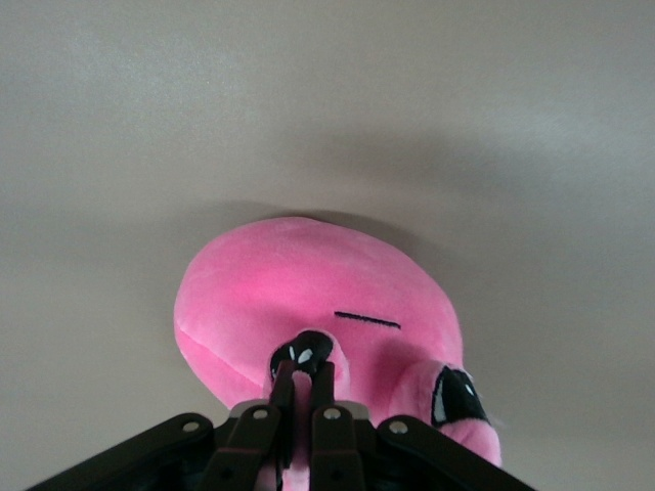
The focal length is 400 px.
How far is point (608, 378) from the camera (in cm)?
35.8
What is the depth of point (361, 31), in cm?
26.0
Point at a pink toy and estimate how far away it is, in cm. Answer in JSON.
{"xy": [310, 292], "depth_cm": 19.2}
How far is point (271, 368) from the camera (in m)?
0.15
